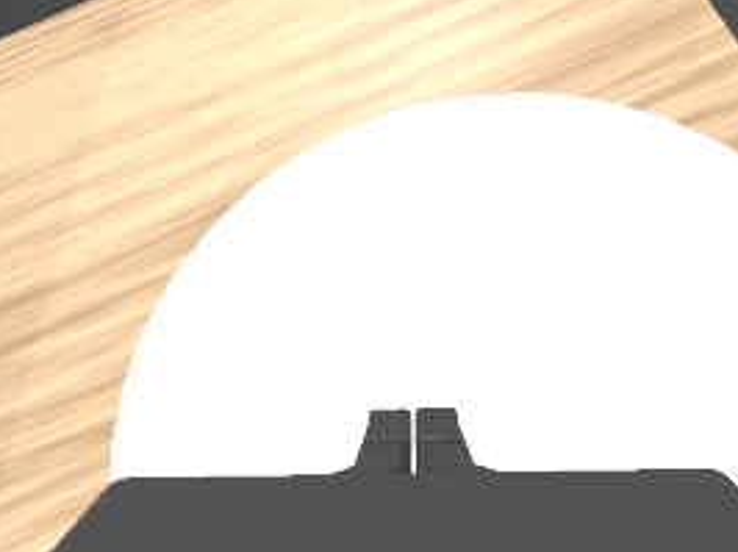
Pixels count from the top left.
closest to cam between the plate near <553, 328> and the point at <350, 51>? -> The plate near <553, 328>.
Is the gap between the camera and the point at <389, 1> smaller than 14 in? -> Yes.
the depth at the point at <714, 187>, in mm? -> 201 mm.
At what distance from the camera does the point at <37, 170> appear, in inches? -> 10.4 in.
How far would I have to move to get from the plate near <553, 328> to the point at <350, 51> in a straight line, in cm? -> 11.4 cm.
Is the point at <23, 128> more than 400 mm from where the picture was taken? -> No.
